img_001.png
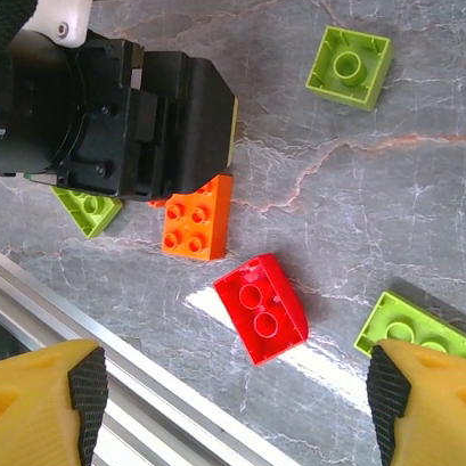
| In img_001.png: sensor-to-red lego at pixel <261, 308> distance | 23.1 cm |
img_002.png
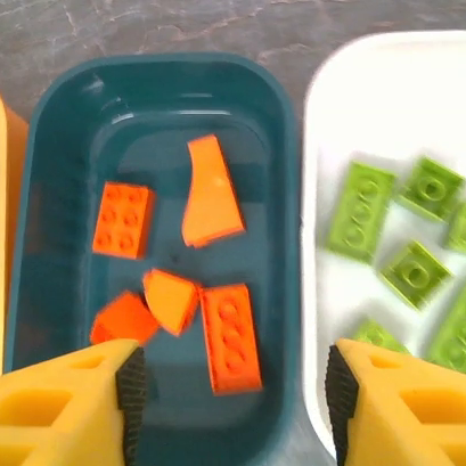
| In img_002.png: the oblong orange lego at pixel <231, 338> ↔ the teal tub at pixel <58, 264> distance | 12.5 cm |
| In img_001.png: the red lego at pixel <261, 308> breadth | 3.5 cm |
